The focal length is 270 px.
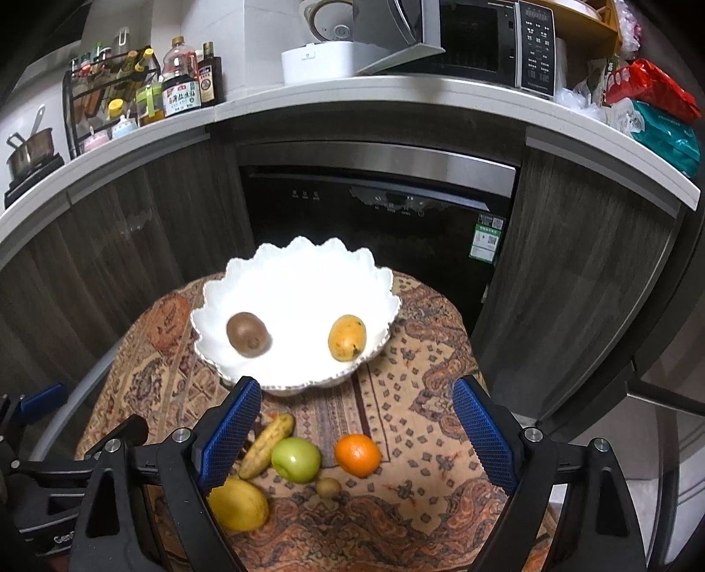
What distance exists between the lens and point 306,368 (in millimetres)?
338

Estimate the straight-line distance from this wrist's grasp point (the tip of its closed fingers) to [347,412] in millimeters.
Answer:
192

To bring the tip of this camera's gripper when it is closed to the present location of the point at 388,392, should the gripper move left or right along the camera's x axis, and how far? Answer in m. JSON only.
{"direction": "right", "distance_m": 0.038}

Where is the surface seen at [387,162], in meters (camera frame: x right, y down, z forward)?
(0.053, -0.236, 0.412)

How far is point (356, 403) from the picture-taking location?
0.308 meters

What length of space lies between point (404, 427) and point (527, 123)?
0.438 metres

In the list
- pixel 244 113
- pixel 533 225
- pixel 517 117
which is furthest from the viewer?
pixel 244 113

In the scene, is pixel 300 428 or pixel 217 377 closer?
pixel 300 428

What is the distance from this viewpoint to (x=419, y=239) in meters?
0.481

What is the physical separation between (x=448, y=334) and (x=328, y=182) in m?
0.353

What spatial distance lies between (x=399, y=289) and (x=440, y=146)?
0.815 ft

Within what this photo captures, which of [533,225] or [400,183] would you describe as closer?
[533,225]

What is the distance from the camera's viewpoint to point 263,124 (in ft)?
1.497

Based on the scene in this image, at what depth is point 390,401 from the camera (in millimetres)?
307

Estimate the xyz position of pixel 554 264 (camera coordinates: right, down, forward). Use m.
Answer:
(0.340, -0.066, 0.376)

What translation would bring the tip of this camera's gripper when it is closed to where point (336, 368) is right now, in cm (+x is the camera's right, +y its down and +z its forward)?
(-2.5, 4.4, 20.1)

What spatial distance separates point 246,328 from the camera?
33.0 centimetres

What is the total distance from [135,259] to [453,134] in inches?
25.35

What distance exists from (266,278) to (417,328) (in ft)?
0.845

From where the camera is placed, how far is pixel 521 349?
1.697 feet

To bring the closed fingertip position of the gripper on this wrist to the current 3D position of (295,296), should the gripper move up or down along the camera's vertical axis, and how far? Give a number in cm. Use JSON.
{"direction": "up", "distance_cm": 4.7}

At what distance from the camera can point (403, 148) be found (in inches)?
15.06

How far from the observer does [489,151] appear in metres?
0.324

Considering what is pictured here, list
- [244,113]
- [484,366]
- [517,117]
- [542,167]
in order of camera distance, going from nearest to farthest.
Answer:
[517,117]
[542,167]
[244,113]
[484,366]

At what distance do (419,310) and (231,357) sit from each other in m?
0.287

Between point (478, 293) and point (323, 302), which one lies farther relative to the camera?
point (478, 293)

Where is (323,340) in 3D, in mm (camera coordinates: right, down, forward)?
(-46, 52, 373)
